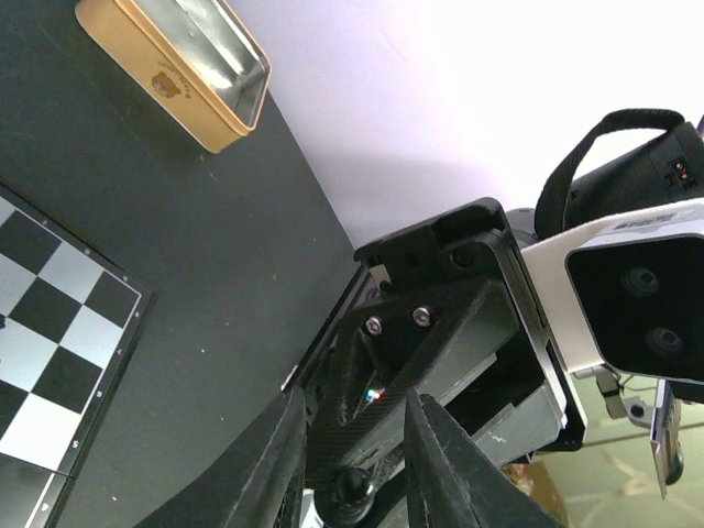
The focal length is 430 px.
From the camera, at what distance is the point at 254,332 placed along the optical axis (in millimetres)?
447

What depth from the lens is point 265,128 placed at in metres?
0.633

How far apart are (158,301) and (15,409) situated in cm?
13.6

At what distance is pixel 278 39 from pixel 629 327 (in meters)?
0.731

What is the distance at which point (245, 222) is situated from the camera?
50.3 centimetres

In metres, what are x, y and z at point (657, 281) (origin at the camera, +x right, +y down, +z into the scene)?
(0.078, 0.004, 0.109)

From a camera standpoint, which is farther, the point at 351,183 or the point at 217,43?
the point at 351,183

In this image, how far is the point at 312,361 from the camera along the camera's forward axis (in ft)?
1.675

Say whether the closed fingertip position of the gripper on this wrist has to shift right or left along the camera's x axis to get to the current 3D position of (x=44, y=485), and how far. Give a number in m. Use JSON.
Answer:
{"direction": "left", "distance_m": 0.166}

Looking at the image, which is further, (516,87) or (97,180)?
(516,87)

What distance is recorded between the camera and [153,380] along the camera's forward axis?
32.3cm

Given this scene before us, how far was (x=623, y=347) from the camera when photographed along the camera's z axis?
0.415 ft

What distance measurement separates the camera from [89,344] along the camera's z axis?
10.84 inches

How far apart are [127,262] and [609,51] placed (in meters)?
0.671

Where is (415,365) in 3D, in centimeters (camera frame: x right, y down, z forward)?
(1.7, 2.7, 12.0)

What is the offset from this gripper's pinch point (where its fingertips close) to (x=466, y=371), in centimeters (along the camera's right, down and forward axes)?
(3.2, -0.3, 2.7)

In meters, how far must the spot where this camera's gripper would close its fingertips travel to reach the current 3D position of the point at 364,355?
0.059

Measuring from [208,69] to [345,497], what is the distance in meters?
0.575

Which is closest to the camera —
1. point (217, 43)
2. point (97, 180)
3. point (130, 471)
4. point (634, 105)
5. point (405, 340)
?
point (405, 340)

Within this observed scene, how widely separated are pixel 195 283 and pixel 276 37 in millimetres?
498

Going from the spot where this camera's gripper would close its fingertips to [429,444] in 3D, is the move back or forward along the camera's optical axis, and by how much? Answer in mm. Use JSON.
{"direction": "back", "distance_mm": 28}

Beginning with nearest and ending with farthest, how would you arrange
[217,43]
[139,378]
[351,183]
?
[139,378], [217,43], [351,183]

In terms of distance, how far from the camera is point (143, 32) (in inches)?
15.32

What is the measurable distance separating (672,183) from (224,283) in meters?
0.371

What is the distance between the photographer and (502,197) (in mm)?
715

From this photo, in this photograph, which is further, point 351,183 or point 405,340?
point 351,183

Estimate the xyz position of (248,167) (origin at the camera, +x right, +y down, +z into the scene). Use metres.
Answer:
(-0.135, -0.127, 0.550)
